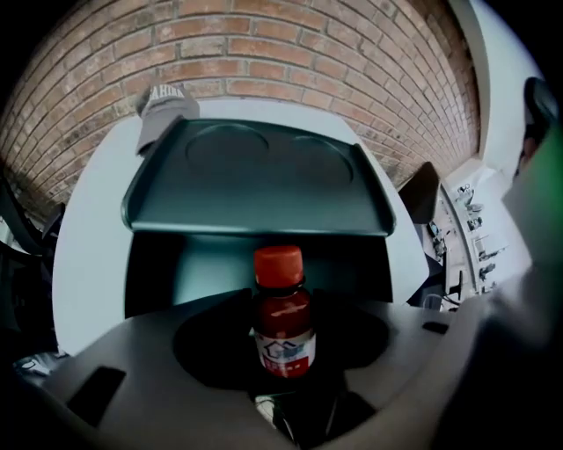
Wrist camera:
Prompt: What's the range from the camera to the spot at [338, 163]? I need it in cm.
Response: 14.7 cm

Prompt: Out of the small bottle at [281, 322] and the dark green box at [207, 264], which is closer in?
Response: the small bottle

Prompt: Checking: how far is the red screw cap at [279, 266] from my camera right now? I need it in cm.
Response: 7.2 cm

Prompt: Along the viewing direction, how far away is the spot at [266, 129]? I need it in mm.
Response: 140 mm

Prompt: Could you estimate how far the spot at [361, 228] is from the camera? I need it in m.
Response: 0.114 m

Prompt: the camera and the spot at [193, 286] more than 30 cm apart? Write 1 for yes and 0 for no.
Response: 0

